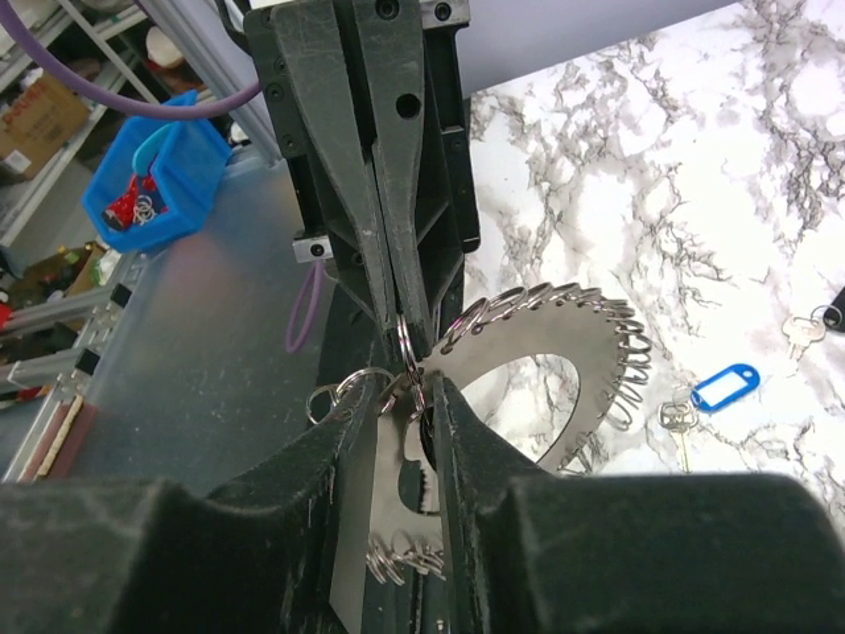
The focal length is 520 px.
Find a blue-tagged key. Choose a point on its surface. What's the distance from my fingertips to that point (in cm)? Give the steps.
Where the fingertips would meet: at (404, 388), depth ≈ 14.9 cm
Blue-tagged key: at (724, 387), depth ≈ 36.4 cm
Forward = object depth - fingertip depth = 36.4 - 14.9 = 21.5 cm
Right of the fingertips ≈ 21.7 cm
Down from the fingertips ≈ 2.8 cm
Total distance = √(forward² + right² + down²) = √(21.5² + 21.7² + 2.8²) = 30.7 cm
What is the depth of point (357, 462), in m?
0.111
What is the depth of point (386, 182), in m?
0.159
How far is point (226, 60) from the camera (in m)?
0.683
